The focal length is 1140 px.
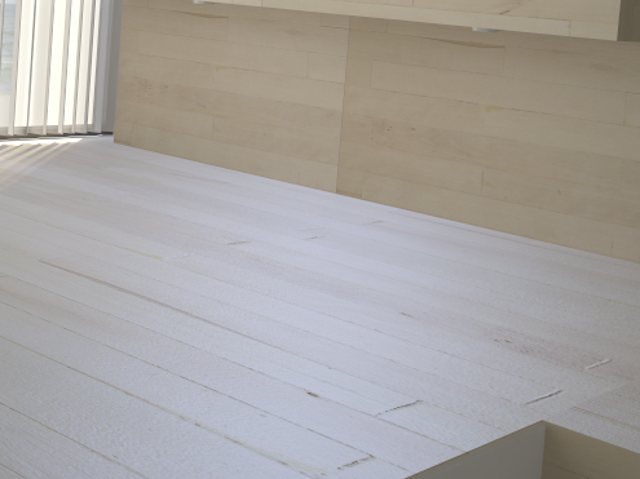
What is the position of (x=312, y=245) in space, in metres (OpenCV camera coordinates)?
(-0.02, 0.01, 3.00)

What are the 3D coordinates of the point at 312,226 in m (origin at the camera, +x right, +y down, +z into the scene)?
(-0.02, -0.04, 3.25)

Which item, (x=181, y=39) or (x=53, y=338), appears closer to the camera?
(x=53, y=338)

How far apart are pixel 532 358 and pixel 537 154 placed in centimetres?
118

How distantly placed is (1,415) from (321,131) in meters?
2.19

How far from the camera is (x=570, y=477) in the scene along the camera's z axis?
184 cm

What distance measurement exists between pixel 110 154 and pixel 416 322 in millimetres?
2213

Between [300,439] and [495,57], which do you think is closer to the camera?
[300,439]

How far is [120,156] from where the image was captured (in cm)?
425

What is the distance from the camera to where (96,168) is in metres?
3.96

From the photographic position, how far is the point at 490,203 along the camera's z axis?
337 centimetres

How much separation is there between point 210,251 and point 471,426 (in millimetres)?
1196

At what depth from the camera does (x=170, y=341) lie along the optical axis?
215 cm

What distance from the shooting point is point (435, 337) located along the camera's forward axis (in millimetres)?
2270

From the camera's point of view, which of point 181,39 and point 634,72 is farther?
point 181,39

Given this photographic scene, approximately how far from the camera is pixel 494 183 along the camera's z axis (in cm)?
335

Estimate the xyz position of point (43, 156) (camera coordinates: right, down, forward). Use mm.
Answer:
(-970, -296, 4127)

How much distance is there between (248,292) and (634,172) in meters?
1.16

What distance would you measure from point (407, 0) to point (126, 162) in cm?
151

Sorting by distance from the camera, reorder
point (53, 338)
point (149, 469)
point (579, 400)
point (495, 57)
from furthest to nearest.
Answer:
point (495, 57) > point (53, 338) > point (579, 400) > point (149, 469)

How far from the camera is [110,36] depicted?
15.1 feet

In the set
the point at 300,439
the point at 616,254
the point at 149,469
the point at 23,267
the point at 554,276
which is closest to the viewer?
the point at 149,469

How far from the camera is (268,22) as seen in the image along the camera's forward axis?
155 inches
